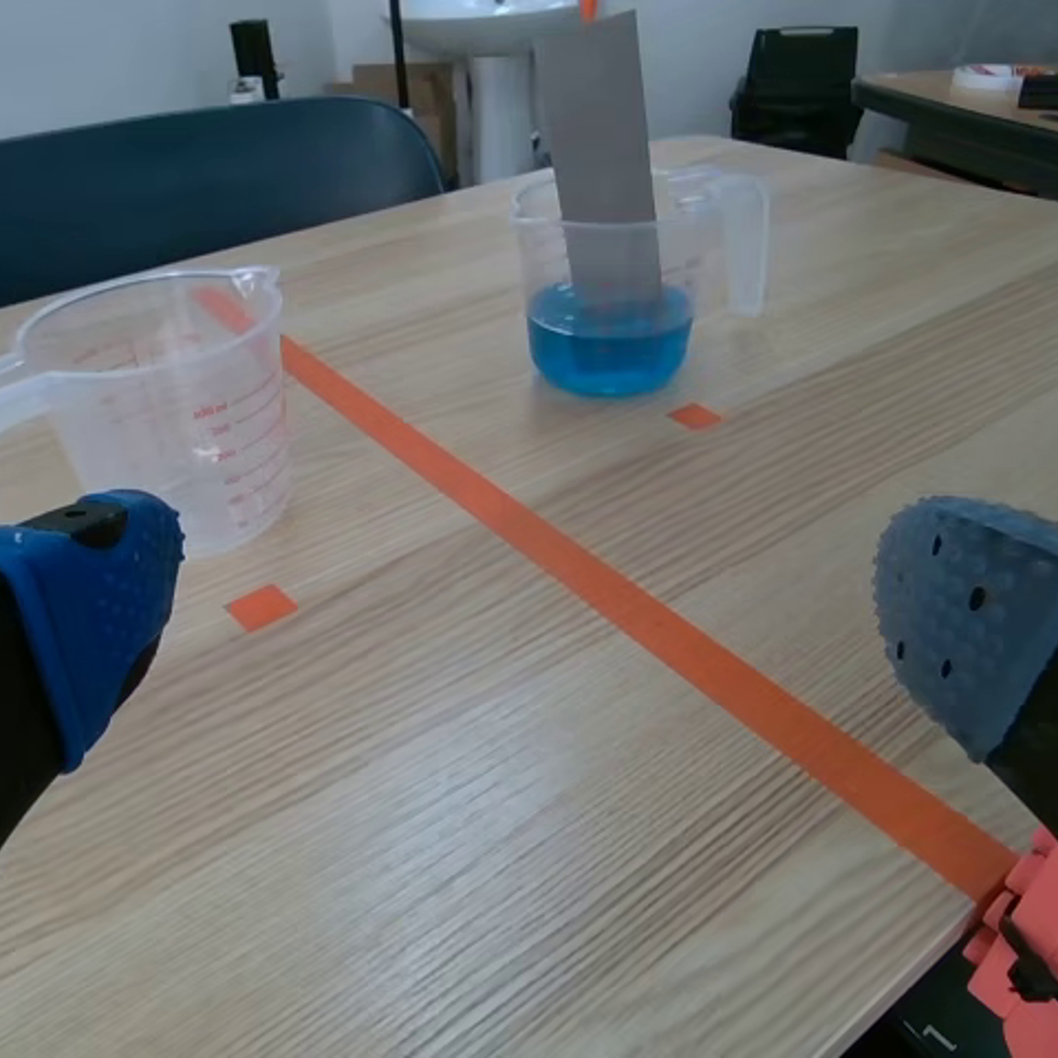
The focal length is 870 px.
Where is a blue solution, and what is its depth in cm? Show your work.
Position in the image: (611, 347)
Edges: (529, 339), (685, 342)
Span in pixels = sqrt((685 - 529)^2 + (342 - 339)^2) = 156 px
Actual span: about 7.3 cm
Distance from the camera = focal length * actual span / span in pixels = 870 * 7.3 / 156 = 40.7 cm
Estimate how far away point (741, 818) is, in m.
0.227
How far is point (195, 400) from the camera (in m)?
0.281
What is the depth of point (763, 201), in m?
0.417
